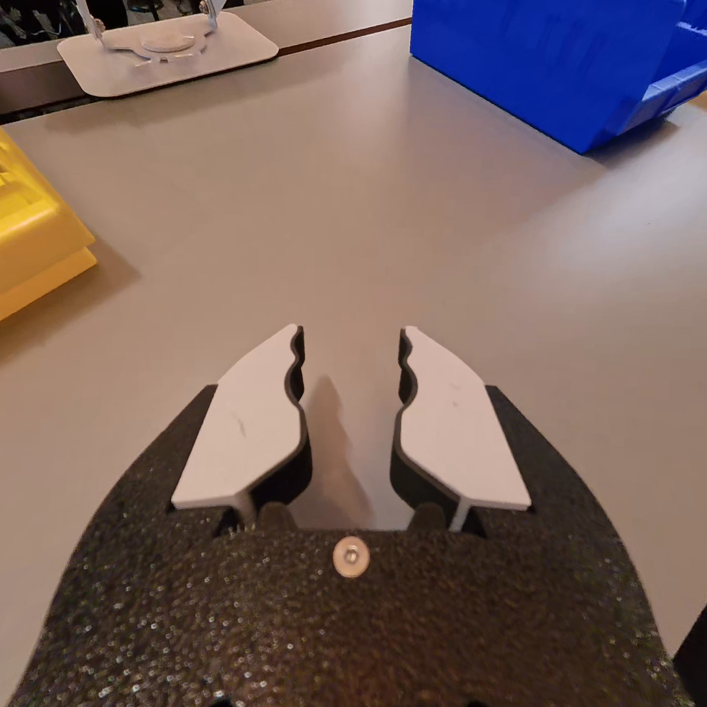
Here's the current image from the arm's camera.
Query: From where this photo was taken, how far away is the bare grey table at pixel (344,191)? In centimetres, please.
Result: Roughly 25.6 cm from the viewpoint.
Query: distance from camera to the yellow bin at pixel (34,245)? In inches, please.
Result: The yellow bin at pixel (34,245) sits about 6.4 in away.
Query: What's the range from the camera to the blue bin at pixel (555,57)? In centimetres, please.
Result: Its depth is about 26.4 cm.
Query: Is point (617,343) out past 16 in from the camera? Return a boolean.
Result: false
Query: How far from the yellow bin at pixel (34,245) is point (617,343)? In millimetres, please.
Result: Roughly 352 mm in a straight line.
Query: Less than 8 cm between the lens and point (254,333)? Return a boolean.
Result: false
